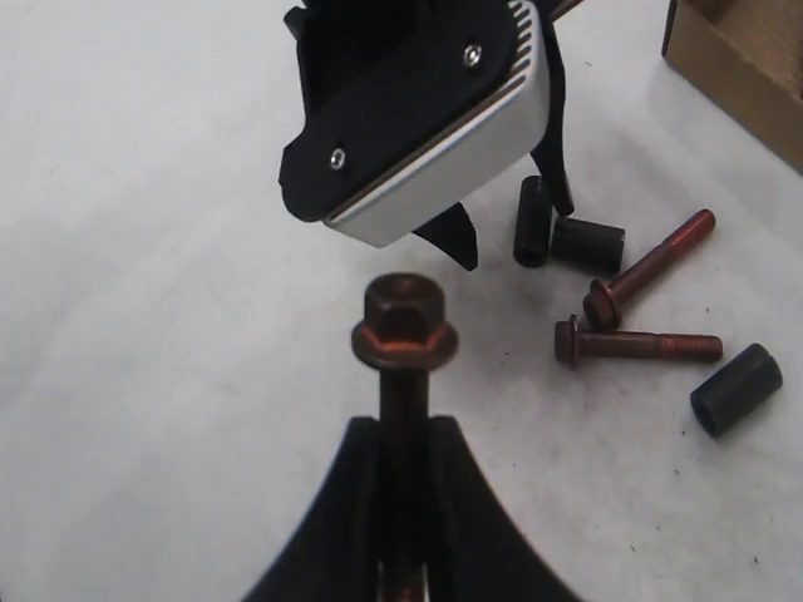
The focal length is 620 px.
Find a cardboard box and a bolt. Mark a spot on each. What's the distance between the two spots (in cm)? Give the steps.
Cardboard box: pixel (737, 49), depth ≈ 27.7 cm
Bolt: pixel (604, 301), depth ≈ 26.2 cm
Offset in the image plane ≈ 12.8 cm
Depth offset = 27.7 - 26.2 = 1.5 cm
Distance = √(offset in the image plane² + depth offset²) = √(12.8² + 1.5²) = 12.9 cm
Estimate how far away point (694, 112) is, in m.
0.299
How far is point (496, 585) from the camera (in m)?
0.075
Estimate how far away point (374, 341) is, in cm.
10.5
